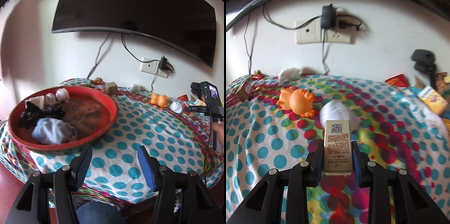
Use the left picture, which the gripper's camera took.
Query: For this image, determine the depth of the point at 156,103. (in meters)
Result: 0.454
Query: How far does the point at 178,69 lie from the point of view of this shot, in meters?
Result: 0.534
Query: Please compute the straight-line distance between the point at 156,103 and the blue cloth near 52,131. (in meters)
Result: 0.426
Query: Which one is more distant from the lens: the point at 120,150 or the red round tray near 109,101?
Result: red round tray near 109,101
